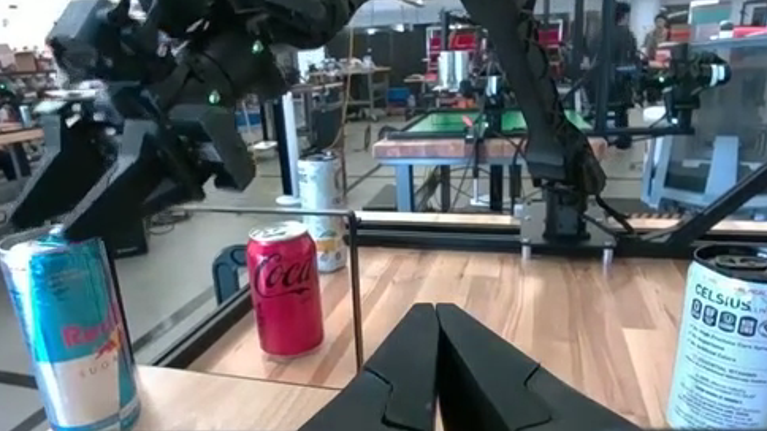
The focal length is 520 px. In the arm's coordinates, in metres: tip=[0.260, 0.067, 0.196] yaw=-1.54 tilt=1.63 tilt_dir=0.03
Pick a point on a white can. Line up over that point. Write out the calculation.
White can: pixel (747, 305)
Going straight down, the gripper lands: below the picture
Offset right in the picture ≈ 0.166 m
Offset up in the picture ≈ 0.137 m
Picture right, in the arm's axes = (cos(yaw), sin(yaw)) = (cos(-1.54), sin(-1.54)) = (0.031, -1.000)
Picture up, in the arm's axes = (-sin(yaw), cos(yaw)) = (1.000, 0.031)
Move = offset right × picture right + offset up × picture up = 0.166 × (0.031, -1.000) + 0.137 × (1.000, 0.031) = (0.142, -0.162) m
Target = tip + move = (0.260, 0.067) + (0.142, -0.162) = (0.402, -0.095) m
Length of the move = √(0.142² + (-0.162)²) = 0.215 m
Already lined up (within 0.02 m)? 0.215 ≥ 0.02, so no
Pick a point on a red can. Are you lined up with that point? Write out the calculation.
Red can: pixel (282, 247)
Going straight down, the gripper lands: below the picture
Offset right in the picture ≈ -0.112 m
Offset up in the picture ≈ 0.346 m
Picture right, in the arm's axes = (cos(yaw), sin(yaw)) = (cos(-1.54), sin(-1.54)) = (0.031, -1.000)
Picture up, in the arm's axes = (-sin(yaw), cos(yaw)) = (1.000, 0.031)
Move = offset right × picture right + offset up × picture up = -0.112 × (0.031, -1.000) + 0.346 × (1.000, 0.031) = (0.343, 0.123) m
Target = tip + move = (0.260, 0.067) + (0.343, 0.123) = (0.603, 0.190) m
Length of the move = √(0.343² + 0.123²) = 0.364 m
Lined up (within 0.02 m)? 0.364 ≥ 0.02, so no
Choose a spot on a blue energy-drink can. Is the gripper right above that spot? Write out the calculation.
Blue energy-drink can: pixel (57, 273)
Going straight down, the gripper lands: below the picture
Offset right in the picture ≈ -0.202 m
Offset up in the picture ≈ 0.172 m
Picture right, in the arm's axes = (cos(yaw), sin(yaw)) = (cos(-1.54), sin(-1.54)) = (0.031, -1.000)
Picture up, in the arm's axes = (-sin(yaw), cos(yaw)) = (1.000, 0.031)
Move = offset right × picture right + offset up × picture up = -0.202 × (0.031, -1.000) + 0.172 × (1.000, 0.031) = (0.166, 0.207) m
Target = tip + move = (0.260, 0.067) + (0.166, 0.207) = (0.426, 0.274) m
Length of the move = √(0.166² + 0.207²) = 0.265 m
Lined up (within 0.02 m)? 0.265 ≥ 0.02, so no
